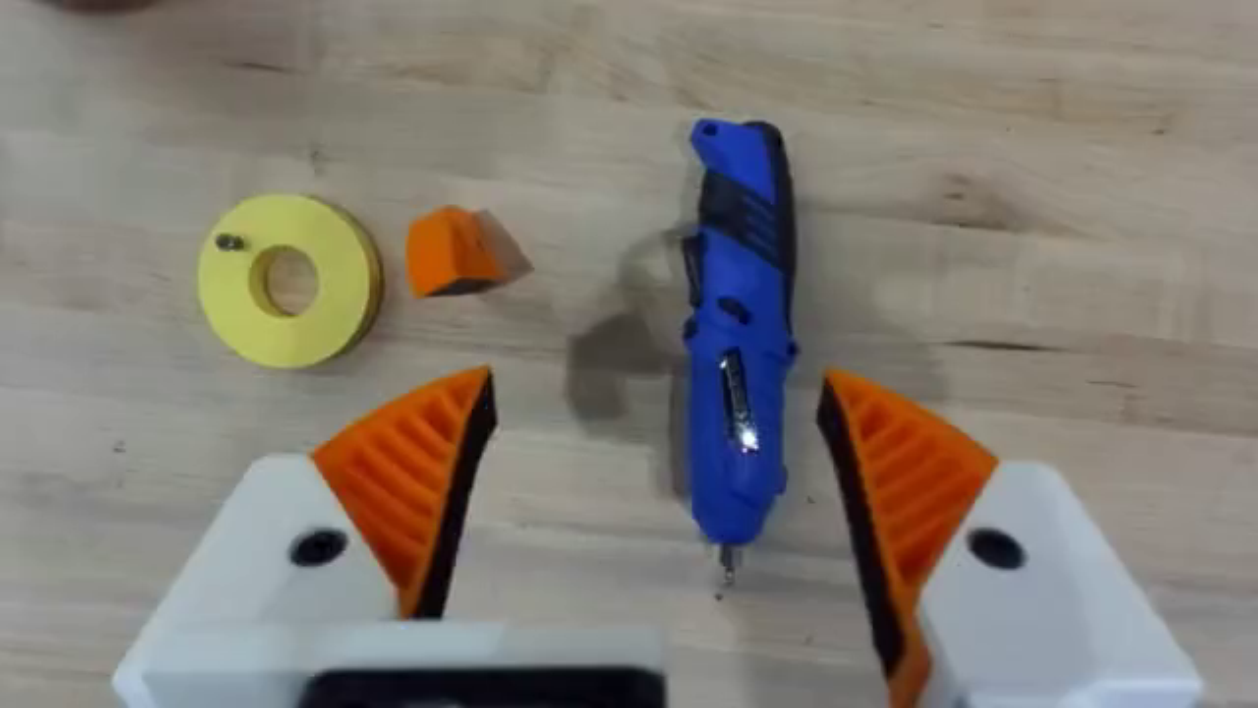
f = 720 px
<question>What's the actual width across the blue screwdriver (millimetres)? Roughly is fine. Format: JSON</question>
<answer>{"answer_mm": 53}</answer>
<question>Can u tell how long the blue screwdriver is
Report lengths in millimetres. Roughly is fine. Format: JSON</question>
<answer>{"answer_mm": 202}</answer>
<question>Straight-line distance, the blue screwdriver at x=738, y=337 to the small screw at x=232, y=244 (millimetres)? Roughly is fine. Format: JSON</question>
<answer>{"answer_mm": 258}</answer>
